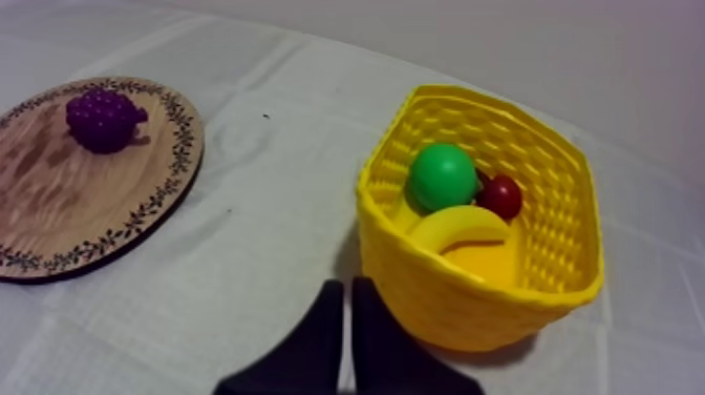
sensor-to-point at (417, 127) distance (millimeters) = 367
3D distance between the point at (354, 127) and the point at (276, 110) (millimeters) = 92
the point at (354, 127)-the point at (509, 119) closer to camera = point at (509, 119)
